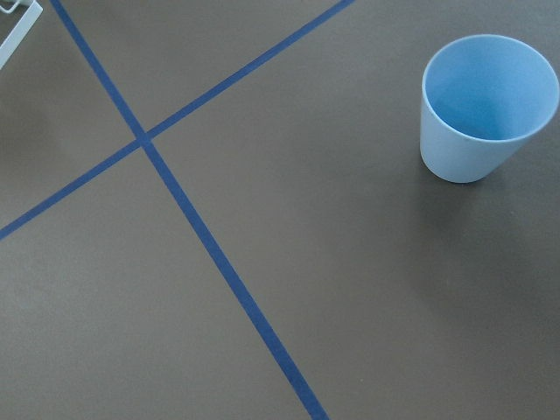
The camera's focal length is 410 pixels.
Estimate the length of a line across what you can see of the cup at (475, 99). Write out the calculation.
Real span: about 7.8 cm
Endpoints: (436, 53), (517, 150)
Span in pixels = sqrt((517 - 436)^2 + (150 - 53)^2) = 126 px
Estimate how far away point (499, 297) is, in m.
0.279
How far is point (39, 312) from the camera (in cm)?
33.2
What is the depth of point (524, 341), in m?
0.268
